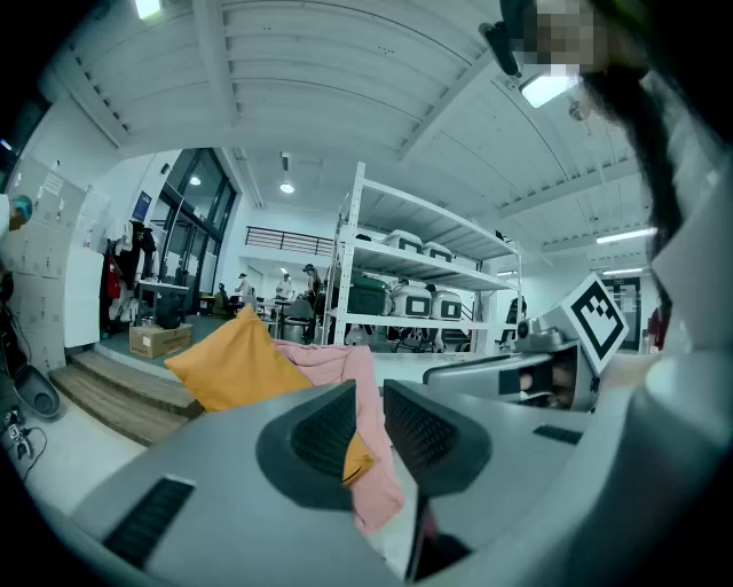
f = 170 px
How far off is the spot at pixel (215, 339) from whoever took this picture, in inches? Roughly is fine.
19 in.
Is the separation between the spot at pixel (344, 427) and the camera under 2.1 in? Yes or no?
No.
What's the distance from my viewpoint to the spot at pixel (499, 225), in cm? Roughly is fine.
248 cm.
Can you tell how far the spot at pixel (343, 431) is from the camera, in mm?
89 mm.
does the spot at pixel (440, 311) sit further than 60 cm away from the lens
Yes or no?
Yes.
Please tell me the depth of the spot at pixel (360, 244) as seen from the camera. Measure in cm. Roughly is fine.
93 cm.
